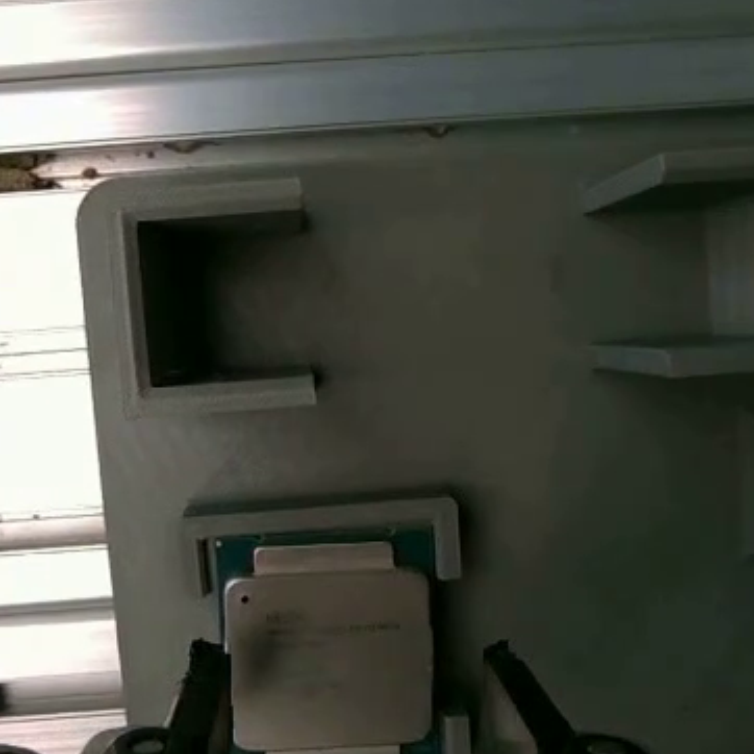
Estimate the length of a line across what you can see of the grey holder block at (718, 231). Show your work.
Actual size ≈ 3.7 cm
Endpoints: (714, 151), (727, 372)
Apparent size = √((727 - 714)² + (372 - 151)²) = 221 px
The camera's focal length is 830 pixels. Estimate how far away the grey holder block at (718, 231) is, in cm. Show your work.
Depth = focal length · actual size / apparent size = 830 · 3.7 / 221 = 13.9 cm
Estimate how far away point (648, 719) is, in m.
0.19
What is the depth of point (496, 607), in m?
0.18
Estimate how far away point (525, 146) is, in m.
0.18
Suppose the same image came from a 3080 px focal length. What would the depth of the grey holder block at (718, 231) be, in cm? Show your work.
Depth = focal length · actual size / apparent size = 3080 · 3.7 / 221 = 51.6 cm
